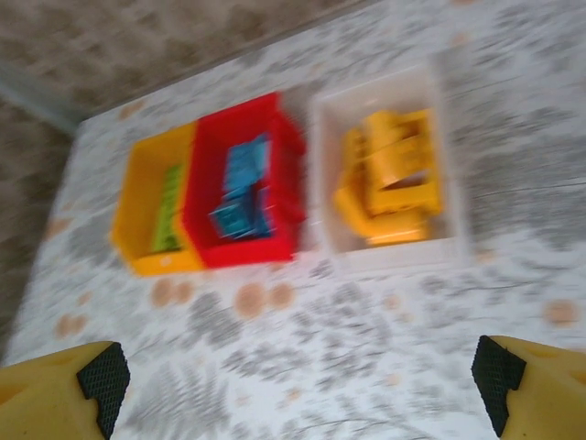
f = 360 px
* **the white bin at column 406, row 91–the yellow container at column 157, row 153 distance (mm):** 338
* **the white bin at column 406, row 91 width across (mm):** 121
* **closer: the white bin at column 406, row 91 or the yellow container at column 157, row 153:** white bin
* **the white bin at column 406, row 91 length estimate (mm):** 181
